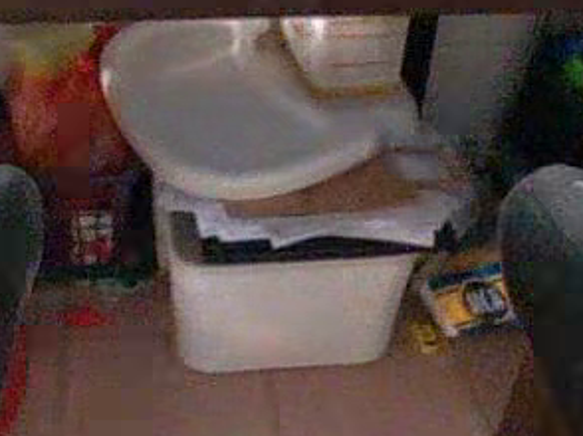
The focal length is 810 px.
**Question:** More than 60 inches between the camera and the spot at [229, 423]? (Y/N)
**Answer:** N

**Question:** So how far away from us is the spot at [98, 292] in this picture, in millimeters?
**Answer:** 1179

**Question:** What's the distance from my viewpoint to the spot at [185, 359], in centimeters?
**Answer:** 108.3

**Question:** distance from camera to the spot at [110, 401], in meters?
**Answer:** 1.035

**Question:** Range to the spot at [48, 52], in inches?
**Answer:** 41.0

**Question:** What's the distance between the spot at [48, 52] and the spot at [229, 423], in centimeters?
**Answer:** 53.7

